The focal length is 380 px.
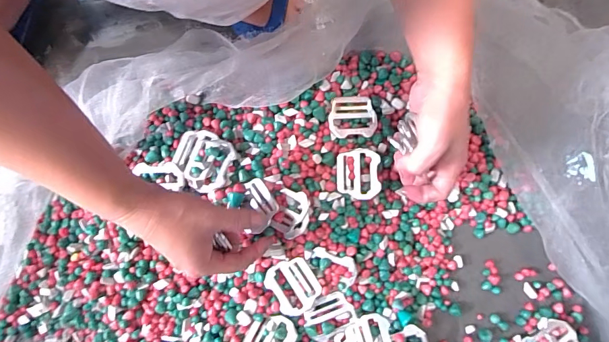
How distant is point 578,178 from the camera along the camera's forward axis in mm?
397

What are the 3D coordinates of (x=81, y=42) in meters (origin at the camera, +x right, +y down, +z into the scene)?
(-0.288, -0.166, 0.485)

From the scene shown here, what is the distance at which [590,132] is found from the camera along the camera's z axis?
1.328 feet

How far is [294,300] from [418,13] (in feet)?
1.015

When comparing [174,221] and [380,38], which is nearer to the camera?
[174,221]

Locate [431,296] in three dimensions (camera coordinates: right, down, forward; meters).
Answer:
(0.145, 0.143, 0.429)

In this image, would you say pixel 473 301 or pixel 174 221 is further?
pixel 473 301

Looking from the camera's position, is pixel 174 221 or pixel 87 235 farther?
pixel 87 235

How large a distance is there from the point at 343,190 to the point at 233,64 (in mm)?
179

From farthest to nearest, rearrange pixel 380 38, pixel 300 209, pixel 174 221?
pixel 380 38 > pixel 300 209 > pixel 174 221

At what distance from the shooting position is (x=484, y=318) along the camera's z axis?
1.406ft

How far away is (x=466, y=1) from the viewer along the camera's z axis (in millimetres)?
304

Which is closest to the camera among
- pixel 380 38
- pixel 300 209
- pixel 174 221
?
pixel 174 221

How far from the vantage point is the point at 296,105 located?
45.1 cm

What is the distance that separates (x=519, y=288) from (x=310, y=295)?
0.810 ft

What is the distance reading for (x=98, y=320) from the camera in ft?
1.390

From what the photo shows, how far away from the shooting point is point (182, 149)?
42.9cm

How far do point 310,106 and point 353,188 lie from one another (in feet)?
0.356

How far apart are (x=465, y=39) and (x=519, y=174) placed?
0.661 ft

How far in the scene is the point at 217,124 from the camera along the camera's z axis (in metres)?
0.452

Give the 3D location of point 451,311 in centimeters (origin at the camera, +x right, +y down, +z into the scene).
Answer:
(16.6, 15.9, 42.5)

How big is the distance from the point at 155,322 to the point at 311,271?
0.593 ft

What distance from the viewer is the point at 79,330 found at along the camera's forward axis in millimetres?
429
